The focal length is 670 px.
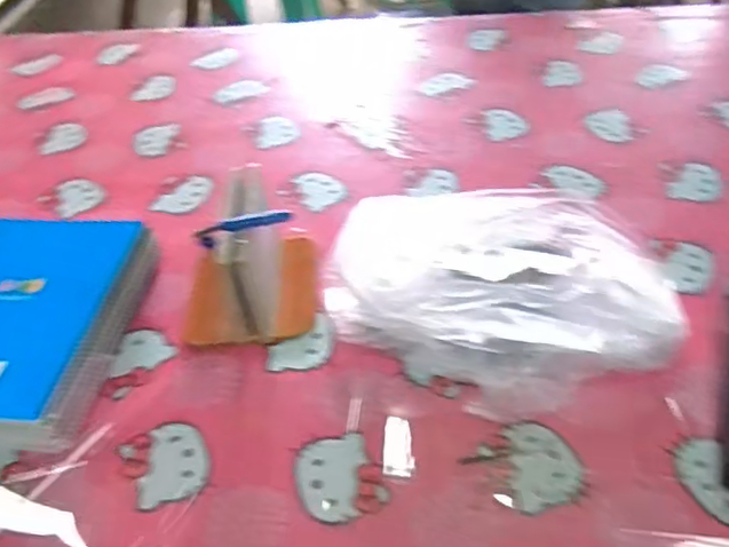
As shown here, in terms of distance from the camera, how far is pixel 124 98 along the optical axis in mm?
1079

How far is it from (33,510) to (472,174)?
0.583 metres

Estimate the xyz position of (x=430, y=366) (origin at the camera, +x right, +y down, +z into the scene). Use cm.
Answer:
(6.4, 8.9, 64.4)

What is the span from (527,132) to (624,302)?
38.3 centimetres

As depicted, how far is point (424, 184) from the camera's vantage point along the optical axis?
2.789 feet

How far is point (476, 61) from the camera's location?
105.0 cm

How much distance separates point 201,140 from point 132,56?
1.143 feet

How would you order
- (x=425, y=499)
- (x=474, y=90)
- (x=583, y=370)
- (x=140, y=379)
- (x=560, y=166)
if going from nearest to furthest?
(x=425, y=499) < (x=583, y=370) < (x=140, y=379) < (x=560, y=166) < (x=474, y=90)

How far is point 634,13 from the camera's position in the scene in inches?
43.11

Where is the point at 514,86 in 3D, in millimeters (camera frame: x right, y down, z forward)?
(227, -283, 996)

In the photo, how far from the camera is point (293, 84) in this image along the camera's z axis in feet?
3.416

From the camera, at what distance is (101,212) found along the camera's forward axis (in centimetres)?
87.4

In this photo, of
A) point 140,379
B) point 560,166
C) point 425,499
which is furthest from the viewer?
point 560,166

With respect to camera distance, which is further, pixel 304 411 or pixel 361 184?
pixel 361 184

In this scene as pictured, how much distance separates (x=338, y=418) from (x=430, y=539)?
0.465 ft

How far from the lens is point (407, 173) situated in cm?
86.8

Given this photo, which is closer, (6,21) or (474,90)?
(474,90)

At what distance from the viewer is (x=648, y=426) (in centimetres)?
57.2

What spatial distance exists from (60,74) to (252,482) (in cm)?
88.0

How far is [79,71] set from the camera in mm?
1166

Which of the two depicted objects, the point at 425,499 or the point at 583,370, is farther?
the point at 583,370

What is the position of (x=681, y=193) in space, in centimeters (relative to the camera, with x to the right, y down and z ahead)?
(37.9, -9.5, 78.0)

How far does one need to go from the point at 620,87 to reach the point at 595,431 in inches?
23.80
